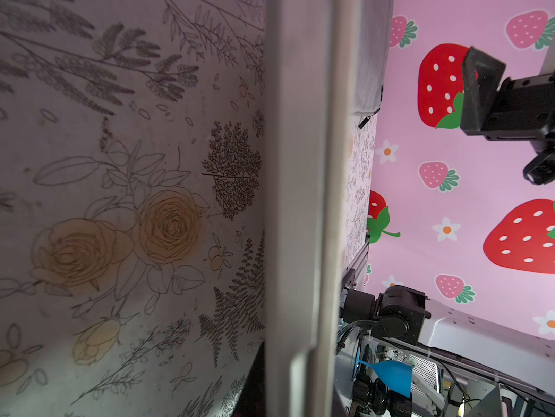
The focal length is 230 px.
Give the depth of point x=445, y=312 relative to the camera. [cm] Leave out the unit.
35.9

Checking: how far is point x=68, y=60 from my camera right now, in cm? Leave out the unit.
9.0

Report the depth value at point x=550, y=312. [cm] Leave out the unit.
50.4

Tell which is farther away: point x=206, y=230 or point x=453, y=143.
point x=453, y=143

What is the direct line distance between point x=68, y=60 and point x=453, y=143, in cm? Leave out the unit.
71.6

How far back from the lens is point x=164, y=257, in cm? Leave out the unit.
12.9

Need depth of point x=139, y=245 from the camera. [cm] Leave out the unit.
11.7

